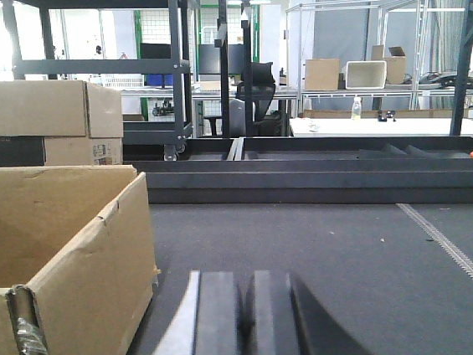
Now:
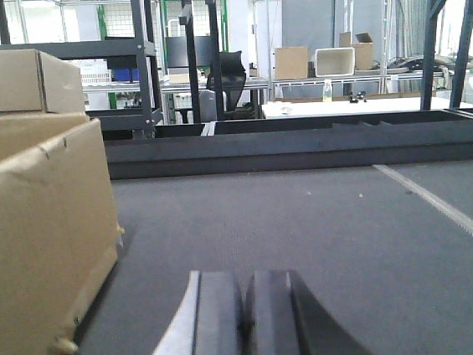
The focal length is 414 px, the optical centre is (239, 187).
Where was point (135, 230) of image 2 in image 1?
[168, 265]
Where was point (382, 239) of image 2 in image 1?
[399, 292]
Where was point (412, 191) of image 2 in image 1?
[433, 238]
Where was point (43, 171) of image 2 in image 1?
[102, 238]
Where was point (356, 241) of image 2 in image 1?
[374, 293]
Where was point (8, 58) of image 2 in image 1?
[58, 88]
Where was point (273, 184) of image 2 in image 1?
[298, 220]
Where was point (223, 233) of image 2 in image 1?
[249, 273]
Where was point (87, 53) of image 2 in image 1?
[125, 69]
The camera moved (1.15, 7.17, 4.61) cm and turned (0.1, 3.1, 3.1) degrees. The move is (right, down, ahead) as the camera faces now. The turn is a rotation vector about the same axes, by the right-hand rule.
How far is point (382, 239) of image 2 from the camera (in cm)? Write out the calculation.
Match in image 1: (399, 292)
Lens distortion: small
Without the rotation = (399, 292) rotated by (-0.1, -3.1, -3.1) degrees = (379, 283)
Shift in y = 283 - 239 = 44 px
Pixels from centre = 283 - 187 = 96 px
Depth = (focal length * move down - pixels from centre * move ahead) / shift = (414 * 7.17 - 96 * 4.61) / 44 = (2968.38 - 442.56) / 44 = 2525.82 / 44 = 57.4 cm
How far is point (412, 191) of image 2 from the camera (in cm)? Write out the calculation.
Match in image 1: (433, 238)
Lens distortion: small
Without the rotation = (433, 238) rotated by (-0.1, -3.1, -3.1) degrees = (409, 228)
Shift in y = 228 - 191 = 37 px
Pixels from centre = 228 - 187 = 41 px
Depth = (focal length * move down - pixels from centre * move ahead) / shift = (414 * 7.17 - 41 * 4.61) / 37 = (2968.38 - 189.01) / 37 = 2779.37 / 37 = 75.1 cm
